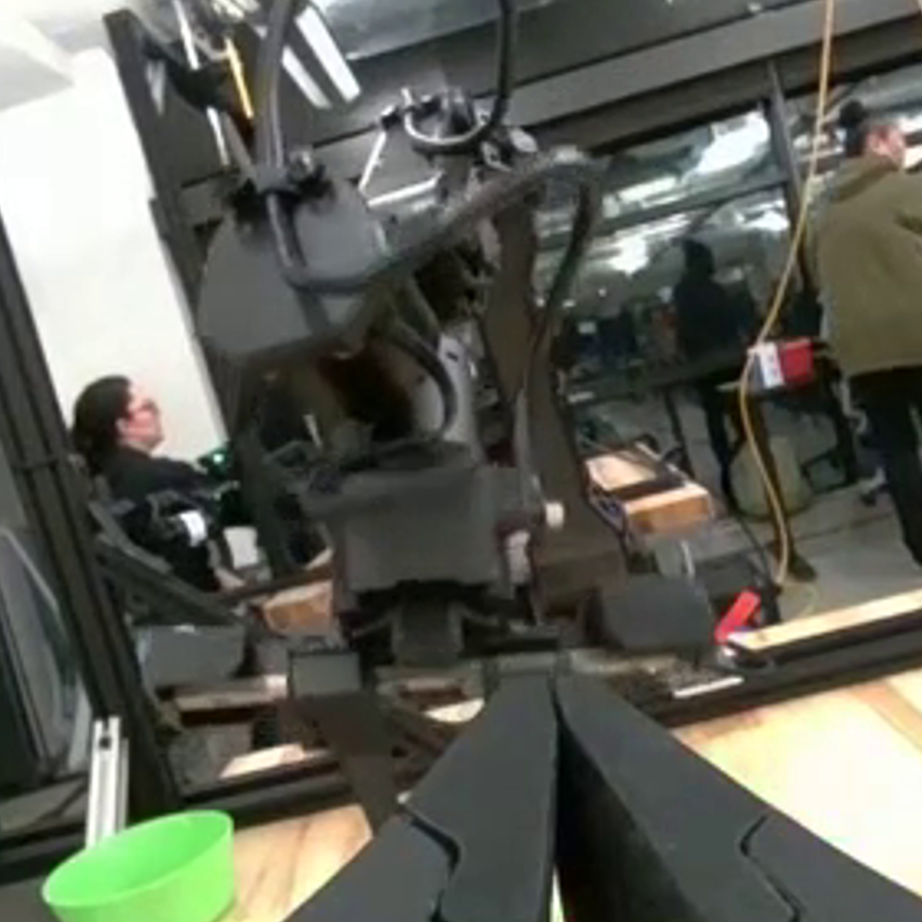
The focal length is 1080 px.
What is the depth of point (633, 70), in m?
3.586
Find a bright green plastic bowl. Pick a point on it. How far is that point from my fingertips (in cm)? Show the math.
Where the fingertips would meet: pixel (569, 745), depth ≈ 10.9 cm
Bright green plastic bowl: pixel (146, 887), depth ≈ 60.8 cm
Ahead = object depth − fingertip depth = 60.8 − 10.9 = 49.9 cm
Right of the fingertips ≈ -19.2 cm
Down from the fingertips ≈ 16.6 cm
Straight-line distance = √(ahead² + right² + down²) = √(49.9² + (-19.2)² + 16.6²) = 56.0 cm
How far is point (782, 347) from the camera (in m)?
3.550
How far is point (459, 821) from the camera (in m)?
0.074
